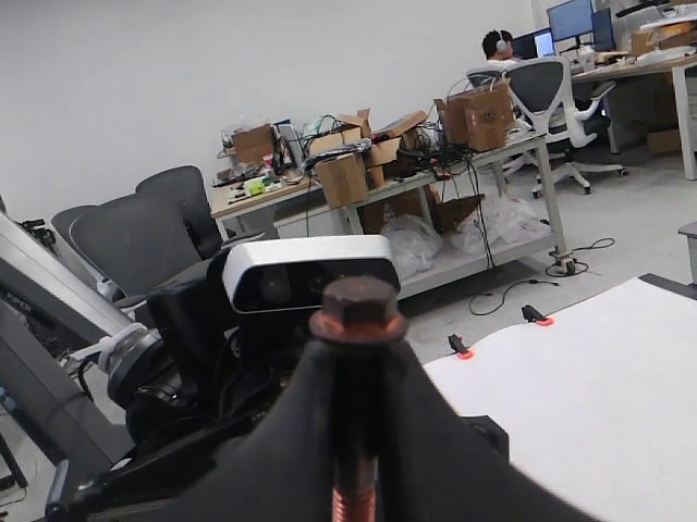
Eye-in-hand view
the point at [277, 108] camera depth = 3.8 metres
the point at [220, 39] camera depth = 3.6 metres
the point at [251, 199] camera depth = 2.7 metres
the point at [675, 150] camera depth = 3.6 metres
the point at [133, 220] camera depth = 2.3 metres
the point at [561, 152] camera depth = 3.7 metres
